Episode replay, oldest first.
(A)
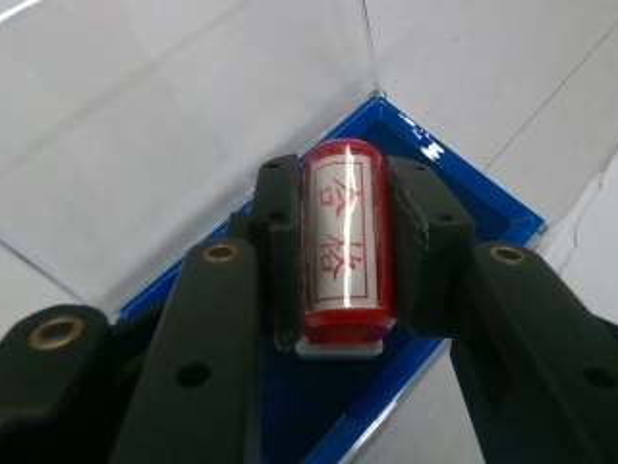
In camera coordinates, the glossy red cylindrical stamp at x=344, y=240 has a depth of 10 cm.
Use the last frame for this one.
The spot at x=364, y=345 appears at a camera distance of 11 cm.
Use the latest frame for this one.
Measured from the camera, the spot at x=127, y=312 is 14 cm away.
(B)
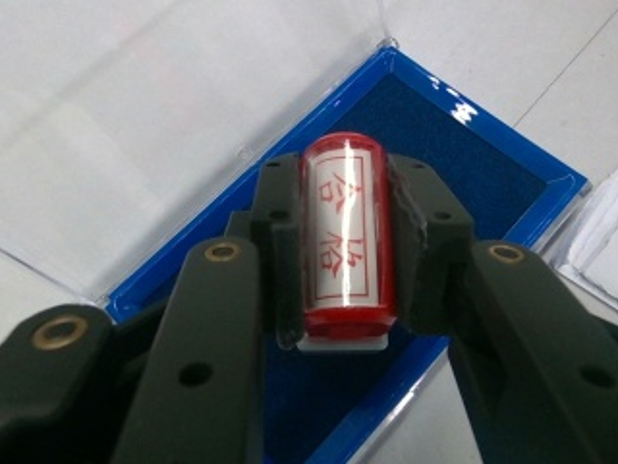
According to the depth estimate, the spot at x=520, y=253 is 8 cm from the camera.
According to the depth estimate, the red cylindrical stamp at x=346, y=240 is 10 cm from the camera.
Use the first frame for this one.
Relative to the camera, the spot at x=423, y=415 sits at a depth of 14 cm.
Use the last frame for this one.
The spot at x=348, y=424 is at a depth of 11 cm.
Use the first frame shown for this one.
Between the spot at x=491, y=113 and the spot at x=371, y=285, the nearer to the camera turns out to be the spot at x=371, y=285.
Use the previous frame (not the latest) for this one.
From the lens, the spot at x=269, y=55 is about 20 cm away.
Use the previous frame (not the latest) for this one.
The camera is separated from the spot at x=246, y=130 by 19 cm.
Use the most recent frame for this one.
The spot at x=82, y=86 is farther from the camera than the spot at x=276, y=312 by 9 cm.
